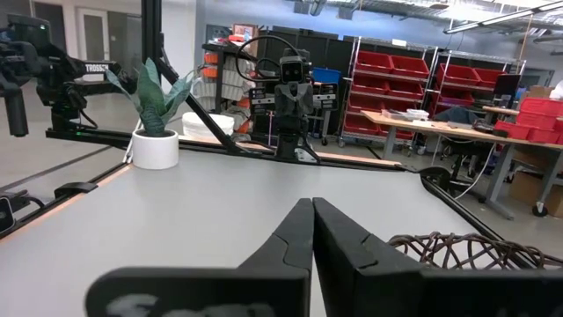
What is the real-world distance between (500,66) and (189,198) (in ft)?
16.706

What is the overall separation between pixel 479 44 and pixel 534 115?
9.269 feet

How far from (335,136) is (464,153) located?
1.780 metres

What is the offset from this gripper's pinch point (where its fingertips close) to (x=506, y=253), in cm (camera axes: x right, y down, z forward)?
(20.4, 7.1, 16.0)

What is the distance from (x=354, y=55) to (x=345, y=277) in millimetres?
4275

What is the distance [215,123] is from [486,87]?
4.465 metres

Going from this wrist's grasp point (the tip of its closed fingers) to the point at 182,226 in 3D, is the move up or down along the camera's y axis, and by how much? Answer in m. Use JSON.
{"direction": "down", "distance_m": 0.081}

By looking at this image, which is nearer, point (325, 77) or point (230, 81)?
point (230, 81)

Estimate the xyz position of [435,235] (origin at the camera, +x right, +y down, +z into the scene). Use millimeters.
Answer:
(141, 70, 261)

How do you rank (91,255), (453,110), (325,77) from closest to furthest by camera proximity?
(91,255)
(453,110)
(325,77)

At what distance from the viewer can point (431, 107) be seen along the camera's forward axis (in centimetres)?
408.9

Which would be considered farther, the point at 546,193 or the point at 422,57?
the point at 422,57

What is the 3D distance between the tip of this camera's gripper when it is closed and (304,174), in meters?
0.581

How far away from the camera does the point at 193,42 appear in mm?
4907

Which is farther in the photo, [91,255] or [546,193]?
[546,193]

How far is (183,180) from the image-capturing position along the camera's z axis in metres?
0.577

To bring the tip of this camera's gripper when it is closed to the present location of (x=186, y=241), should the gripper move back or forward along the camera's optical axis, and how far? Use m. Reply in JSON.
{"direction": "forward", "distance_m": 0.282}

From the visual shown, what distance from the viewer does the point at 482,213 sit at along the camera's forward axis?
8.348 ft

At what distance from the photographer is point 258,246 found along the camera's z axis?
401 millimetres

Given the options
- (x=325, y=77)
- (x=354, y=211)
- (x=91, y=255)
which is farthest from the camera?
(x=325, y=77)

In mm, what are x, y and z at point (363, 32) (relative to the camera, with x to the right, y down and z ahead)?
(1345, -2110, 4672)

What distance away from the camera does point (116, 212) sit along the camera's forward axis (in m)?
0.438

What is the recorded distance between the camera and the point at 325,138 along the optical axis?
399.6cm

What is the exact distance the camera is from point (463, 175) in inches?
123.46

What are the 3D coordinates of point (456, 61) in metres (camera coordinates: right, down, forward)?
(2.518, -1.430, 4.080)

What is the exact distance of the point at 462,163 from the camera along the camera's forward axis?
3.194 meters

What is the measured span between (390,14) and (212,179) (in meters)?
4.975
